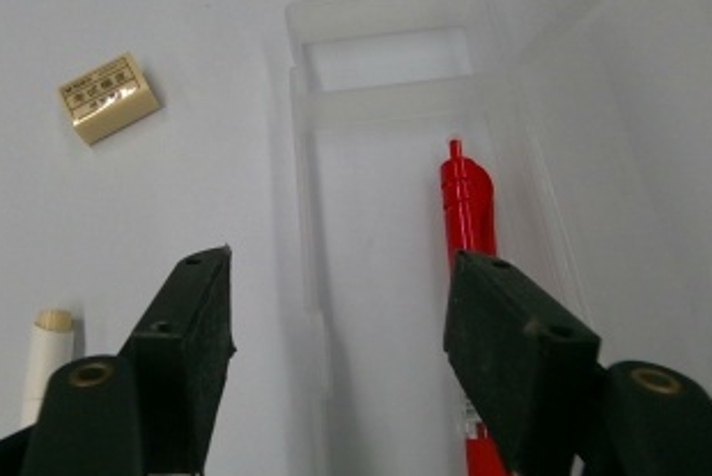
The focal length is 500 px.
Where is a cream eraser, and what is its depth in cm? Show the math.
Pixel: (106, 100)
Edges: (71, 116), (143, 80)
Size in pixels = √((143 − 71)² + (116 − 80)²) = 80 px
Real size ≈ 3.0 cm
Depth = focal length × real size ÷ size in pixels = 500 × 3.0 ÷ 80 = 18.8 cm
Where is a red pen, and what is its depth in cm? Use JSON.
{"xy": [465, 180], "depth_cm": 15.8}
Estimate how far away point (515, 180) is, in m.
0.17
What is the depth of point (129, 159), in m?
0.19
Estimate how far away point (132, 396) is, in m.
0.07
